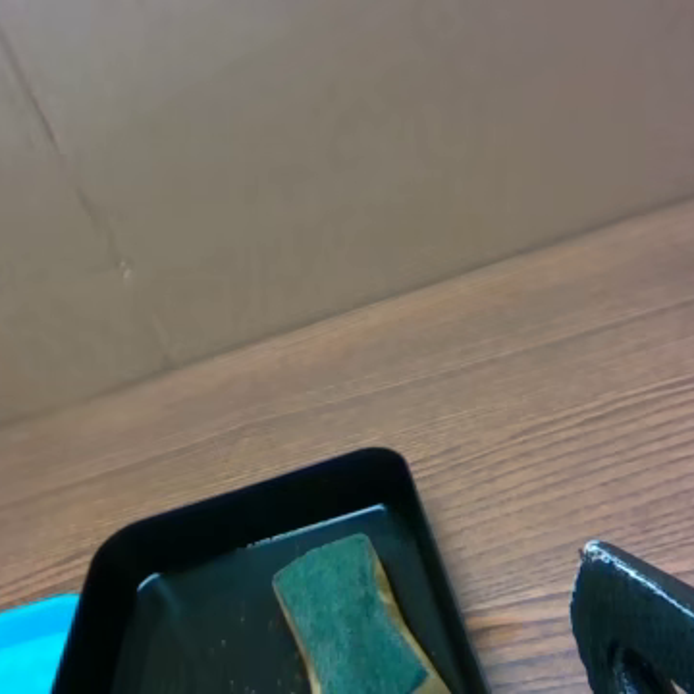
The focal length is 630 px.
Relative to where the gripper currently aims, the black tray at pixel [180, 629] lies 5.0 cm left and 21.0 cm down.
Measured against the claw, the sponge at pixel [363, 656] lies right.
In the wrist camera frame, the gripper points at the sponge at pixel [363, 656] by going down.
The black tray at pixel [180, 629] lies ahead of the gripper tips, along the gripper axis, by 17.2 cm.
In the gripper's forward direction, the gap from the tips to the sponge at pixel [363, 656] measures 10.6 cm.
